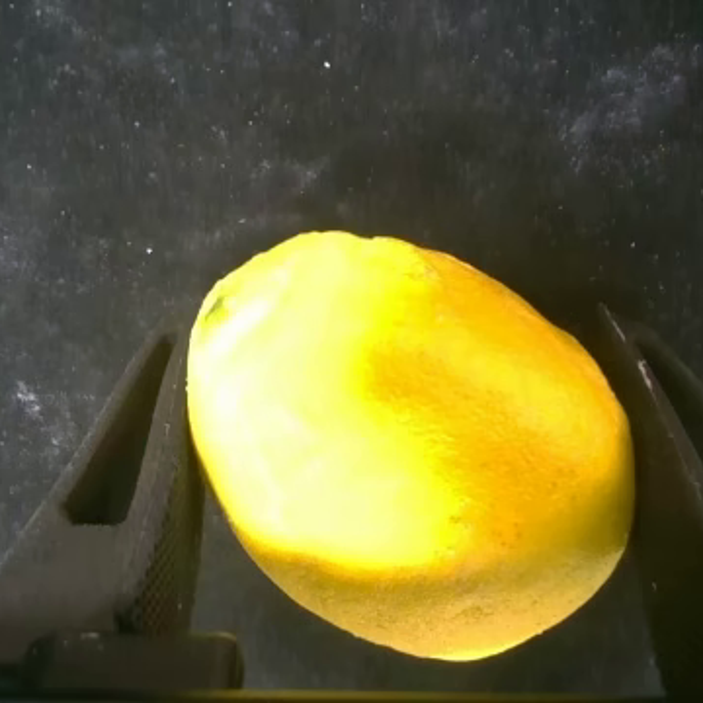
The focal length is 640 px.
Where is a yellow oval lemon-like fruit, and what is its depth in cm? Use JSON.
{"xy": [411, 430], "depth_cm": 8.1}
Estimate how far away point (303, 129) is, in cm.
11.3
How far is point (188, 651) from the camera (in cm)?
6.3
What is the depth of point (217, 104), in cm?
11.0
